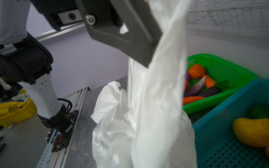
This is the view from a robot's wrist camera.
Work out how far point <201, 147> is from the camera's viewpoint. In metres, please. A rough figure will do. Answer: approx. 0.26 m
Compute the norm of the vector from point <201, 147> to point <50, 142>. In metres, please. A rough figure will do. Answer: approx. 0.63 m
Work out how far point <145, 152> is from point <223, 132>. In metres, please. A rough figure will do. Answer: approx. 0.35 m
